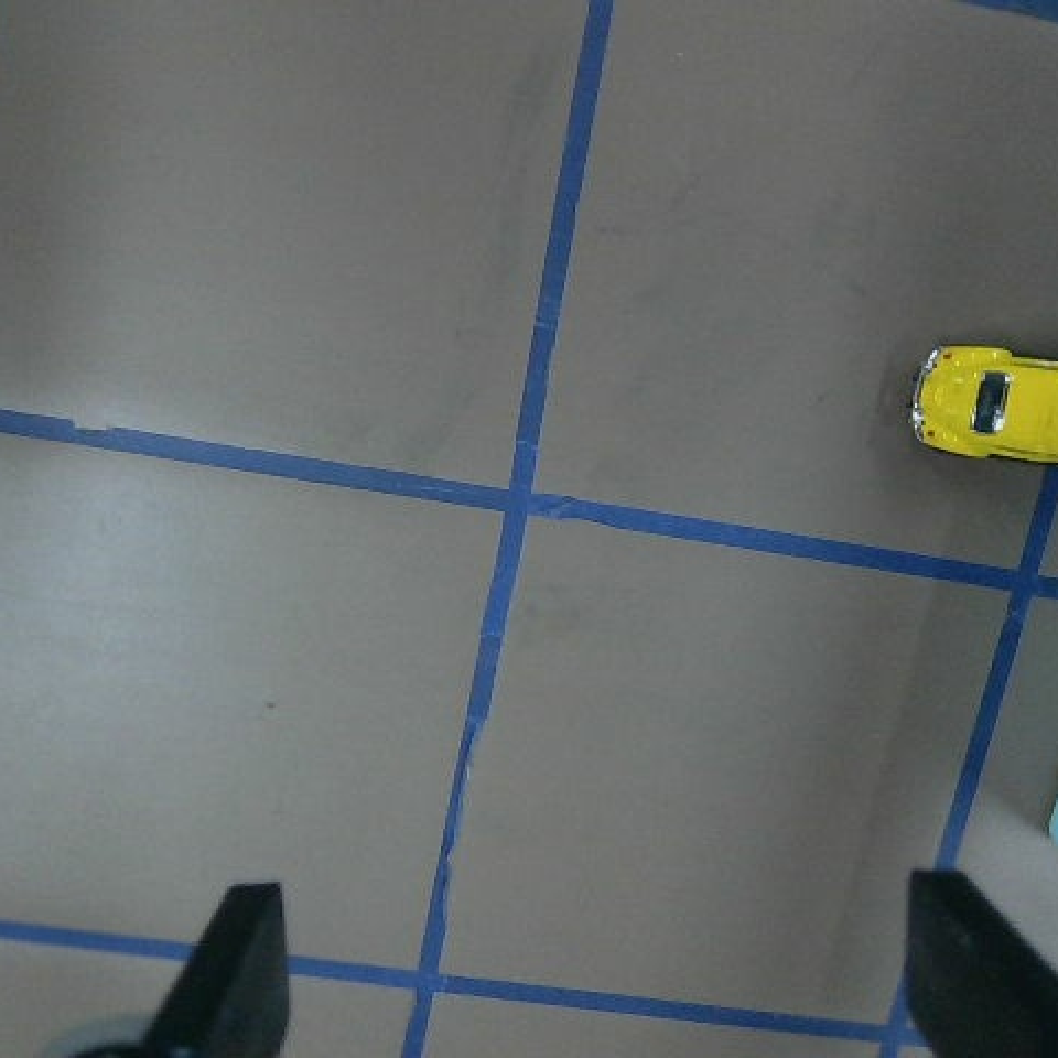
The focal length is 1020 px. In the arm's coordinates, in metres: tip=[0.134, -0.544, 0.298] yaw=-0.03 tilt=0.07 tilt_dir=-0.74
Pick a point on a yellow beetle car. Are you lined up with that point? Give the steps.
Yellow beetle car: pixel (981, 402)
Spot straight below the gripper: (507, 566)
Gap right in the image ≈ 0.199 m
Gap up in the image ≈ 0.071 m
Image right, in the arm's axes = (cos(yaw), sin(yaw)) = (cos(-0.03), sin(-0.03)) = (1.000, -0.030)
Image up, in the arm's axes = (-sin(yaw), cos(yaw)) = (0.030, 1.000)
Move = gap right × image right + gap up × image up = 0.199 × (1.000, -0.030) + 0.071 × (0.030, 1.000) = (0.201, 0.065) m
Goal = tip + move = (0.134, -0.544) + (0.201, 0.065) = (0.335, -0.479) m
Distance to move = √(0.201² + 0.065²) = 0.211 m
Lined up (within 0.02 m)? 0.211 ≥ 0.02, so no
